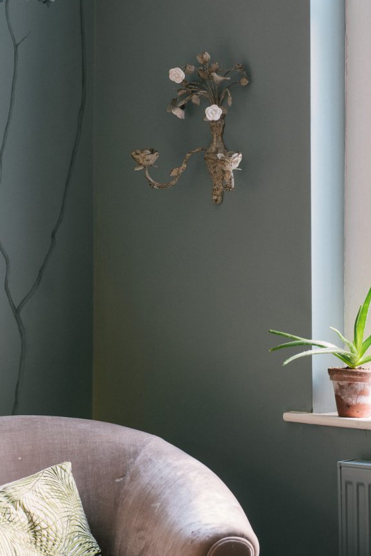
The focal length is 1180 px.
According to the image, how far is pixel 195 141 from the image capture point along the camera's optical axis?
321cm

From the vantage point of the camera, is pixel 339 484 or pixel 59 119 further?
pixel 59 119

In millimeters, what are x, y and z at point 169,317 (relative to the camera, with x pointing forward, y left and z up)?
(3284, 45, -110)

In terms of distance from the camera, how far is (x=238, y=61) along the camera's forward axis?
3.11 m

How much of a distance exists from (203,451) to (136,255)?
589 mm

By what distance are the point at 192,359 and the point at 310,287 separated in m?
0.44

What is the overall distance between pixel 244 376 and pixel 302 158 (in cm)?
59

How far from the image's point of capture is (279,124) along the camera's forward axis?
9.96ft

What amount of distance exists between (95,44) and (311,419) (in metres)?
1.29

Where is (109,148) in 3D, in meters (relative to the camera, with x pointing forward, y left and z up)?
(3.42, 0.22, 0.38)

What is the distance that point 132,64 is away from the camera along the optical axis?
3356 mm

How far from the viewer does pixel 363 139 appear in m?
3.06

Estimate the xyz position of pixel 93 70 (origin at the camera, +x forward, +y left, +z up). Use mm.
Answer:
(3459, 271, 612)

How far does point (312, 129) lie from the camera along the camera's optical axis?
298 centimetres

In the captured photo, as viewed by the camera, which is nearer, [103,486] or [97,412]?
[103,486]

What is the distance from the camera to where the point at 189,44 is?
10.5 feet

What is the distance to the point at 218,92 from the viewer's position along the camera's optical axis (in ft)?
10.3

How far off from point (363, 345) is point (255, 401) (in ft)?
1.18

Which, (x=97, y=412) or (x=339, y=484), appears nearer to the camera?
(x=339, y=484)

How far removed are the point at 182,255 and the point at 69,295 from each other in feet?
1.26

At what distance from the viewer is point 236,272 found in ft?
10.3
